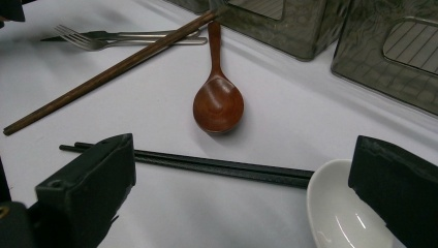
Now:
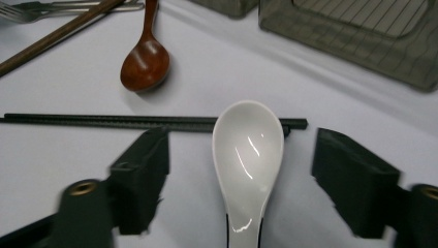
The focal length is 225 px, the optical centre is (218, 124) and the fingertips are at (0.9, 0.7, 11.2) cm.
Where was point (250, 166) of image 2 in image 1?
[354, 237]
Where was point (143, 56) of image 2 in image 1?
[215, 94]
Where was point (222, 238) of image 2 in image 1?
out of view
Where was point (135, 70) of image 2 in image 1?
[205, 108]
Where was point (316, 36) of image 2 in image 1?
[403, 88]
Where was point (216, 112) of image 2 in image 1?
[296, 162]
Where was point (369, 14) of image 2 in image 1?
out of view
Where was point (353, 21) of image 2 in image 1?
out of view
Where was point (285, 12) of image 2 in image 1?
[367, 61]
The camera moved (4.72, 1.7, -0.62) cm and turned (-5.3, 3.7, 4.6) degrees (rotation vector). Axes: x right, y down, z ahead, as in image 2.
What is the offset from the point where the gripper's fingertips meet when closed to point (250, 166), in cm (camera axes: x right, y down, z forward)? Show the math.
Match in image 1: (354, 237)
Lens distortion: small
Without the rotation = (354, 237) rotated by (5.3, -3.7, -4.6) degrees = (337, 199)
Disparity in x = 337 - 250 = 87 px
Pixels from centre = 337 - 218 = 119 px
Depth = (focal length * move right - pixels from centre * move ahead) / disparity = (225 * 4.72 - 119 * (-0.62)) / 87 = (1062 - (-73.78)) / 87 = 1135.78 / 87 = 13.1 cm
Right of the camera = (x - centre x) * depth / focal length = (250 - 218) * 13.1 / 225 = 1.9 cm
Down from the camera = (y - centre y) * depth / focal length = (166 - 124) * 13.1 / 225 = 2.4 cm
Offset = (right, down, depth) - fingertips = (1.9, 2.4, 13.1) - (0.9, 0.7, 11.2) = (1.0, 1.7, 1.9) cm
Would closing now pinch that exact spot? no
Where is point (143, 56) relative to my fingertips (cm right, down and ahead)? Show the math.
Match in image 1: (215, 94)
Lens distortion: small
Without the rotation = (215, 94) rotated by (5.3, -3.7, -4.6) degrees = (197, 73)
Disparity in x = 197 - 143 = 54 px
Pixels from centre = 197 - 218 = -21 px
Depth = (focal length * move right - pixels from centre * move ahead) / disparity = (225 * 4.72 - (-21) * (-0.62)) / 54 = (1062 - 13.02) / 54 = 1048.98 / 54 = 19.4 cm
Right of the camera = (x - centre x) * depth / focal length = (143 - 218) * 19.4 / 225 = -6.5 cm
Down from the camera = (y - centre y) * depth / focal length = (56 - 124) * 19.4 / 225 = -5.9 cm
Offset = (right, down, depth) - fingertips = (-6.5, -5.9, 19.4) - (0.9, 0.7, 11.2) = (-7.4, -6.6, 8.2) cm
Would closing now pinch that exact spot? no
